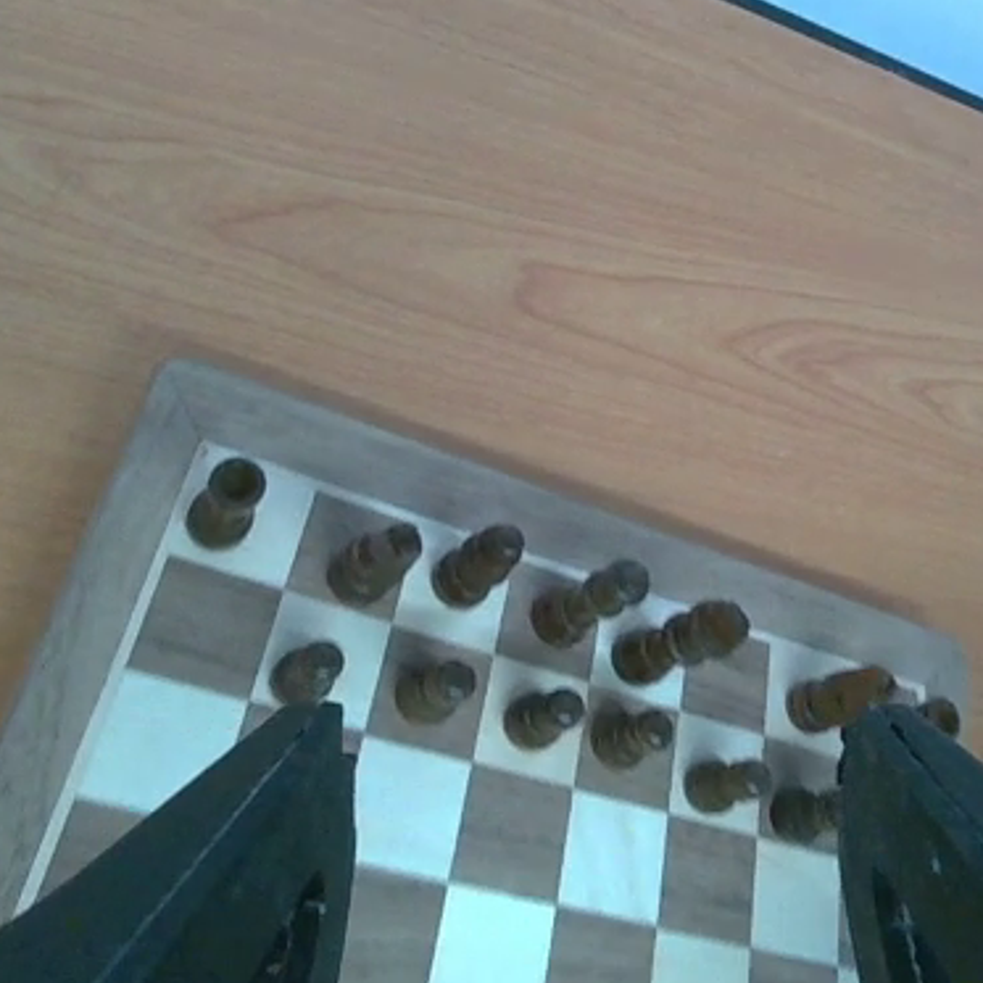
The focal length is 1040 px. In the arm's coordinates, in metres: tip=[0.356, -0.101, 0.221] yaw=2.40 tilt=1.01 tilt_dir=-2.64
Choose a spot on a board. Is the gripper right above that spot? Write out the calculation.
Board: pixel (531, 884)
Where the gripper would land: (224, 885)
Gap right in the picture ≈ 0.074 m
Gap up in the picture ≈ 0.001 m
Picture right, in the arm's axes = (cos(yaw), sin(yaw)) = (cos(2.40), sin(2.40)) = (-0.737, 0.675)
Picture up, in the arm's axes = (-sin(yaw), cos(yaw)) = (-0.675, -0.737)
Move = gap right · picture right + gap up · picture up = 0.074 · (-0.737, 0.675) + 0.001 · (-0.675, -0.737) = (-0.055, 0.049) m
New position = tip + move = (0.356, -0.101) + (-0.055, 0.049) = (0.301, -0.052) m
Distance to move = √((-0.055)² + 0.049²) = 0.074 m
Lined up (within 0.02 m)? 0.074 ≥ 0.02, so no
